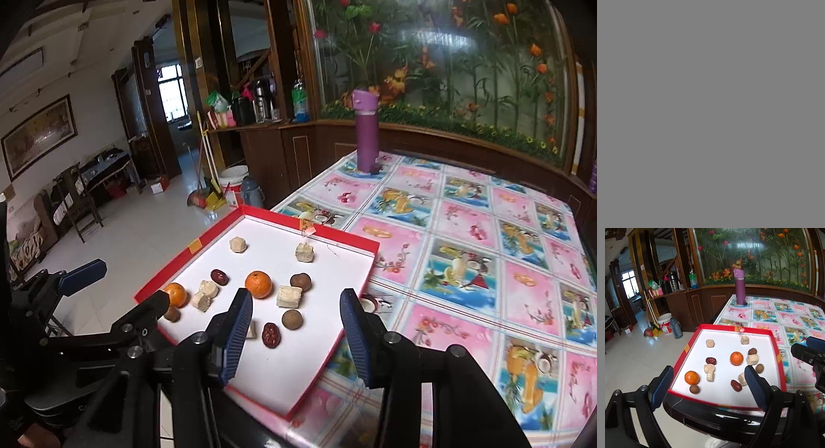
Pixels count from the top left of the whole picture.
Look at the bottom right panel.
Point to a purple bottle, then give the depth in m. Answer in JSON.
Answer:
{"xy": [739, 286], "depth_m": 0.541}

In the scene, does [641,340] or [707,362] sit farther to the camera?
[641,340]

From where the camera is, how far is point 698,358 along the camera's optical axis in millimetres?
282

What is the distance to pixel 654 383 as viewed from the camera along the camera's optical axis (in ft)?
0.232

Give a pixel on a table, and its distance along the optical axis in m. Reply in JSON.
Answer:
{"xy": [794, 316], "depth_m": 0.440}

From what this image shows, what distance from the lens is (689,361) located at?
275 millimetres

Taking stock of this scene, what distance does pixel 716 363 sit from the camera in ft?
0.870

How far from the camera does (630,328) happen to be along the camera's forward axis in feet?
7.758

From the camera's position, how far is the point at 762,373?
22.5 cm

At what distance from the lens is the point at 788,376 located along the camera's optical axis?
0.679 ft

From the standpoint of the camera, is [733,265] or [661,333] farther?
[661,333]

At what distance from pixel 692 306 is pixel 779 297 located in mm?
1285

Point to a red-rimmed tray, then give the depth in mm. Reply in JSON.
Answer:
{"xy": [780, 356], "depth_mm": 232}

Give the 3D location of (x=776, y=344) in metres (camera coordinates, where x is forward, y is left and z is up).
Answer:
(0.273, -0.184, -0.018)

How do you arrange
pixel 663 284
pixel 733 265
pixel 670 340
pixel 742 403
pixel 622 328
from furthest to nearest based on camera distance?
pixel 622 328 > pixel 670 340 > pixel 663 284 > pixel 733 265 > pixel 742 403

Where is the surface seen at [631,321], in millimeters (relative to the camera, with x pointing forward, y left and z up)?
(2594, 2729, 562)

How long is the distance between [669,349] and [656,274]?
5.045ft

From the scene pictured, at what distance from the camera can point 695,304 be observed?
4.950 ft

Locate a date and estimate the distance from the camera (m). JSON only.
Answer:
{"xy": [711, 361], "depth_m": 0.254}

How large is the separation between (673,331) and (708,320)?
61.6cm

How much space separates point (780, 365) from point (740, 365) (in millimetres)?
106
